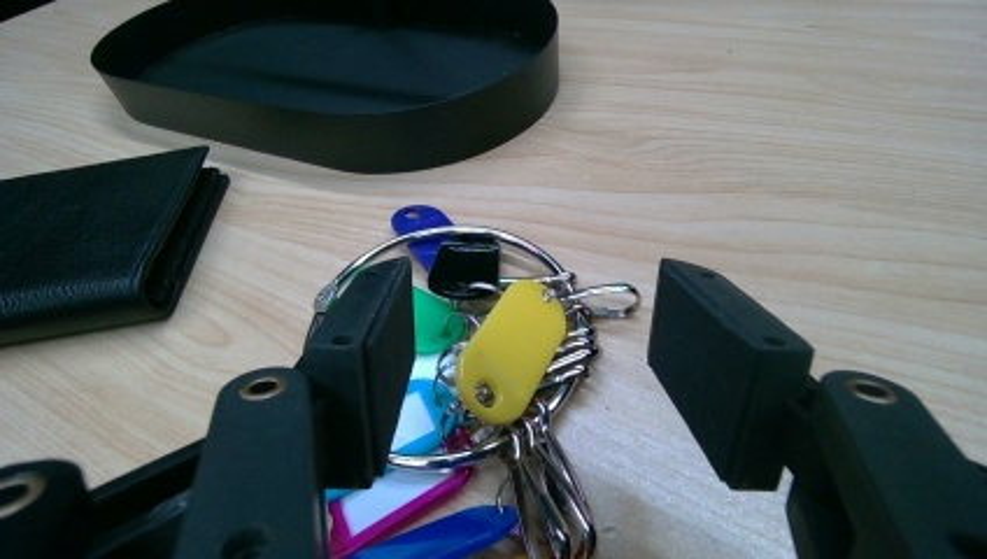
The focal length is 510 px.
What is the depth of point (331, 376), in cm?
7.1
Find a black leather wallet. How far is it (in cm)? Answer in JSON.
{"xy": [103, 224], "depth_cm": 19.7}
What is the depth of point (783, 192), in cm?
19.0
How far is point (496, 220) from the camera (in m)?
0.198
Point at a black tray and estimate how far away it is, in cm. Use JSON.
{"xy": [368, 87], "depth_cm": 28.9}
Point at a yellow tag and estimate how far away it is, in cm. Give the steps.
Pixel: (506, 359)
Edges: (478, 331), (543, 372)
Size in pixels = sqrt((543 - 478)^2 + (372 - 331)^2) = 77 px
Physical size: about 2.1 cm
Depth = focal length * physical size / size in pixels = 510 * 2.1 / 77 = 13.9 cm
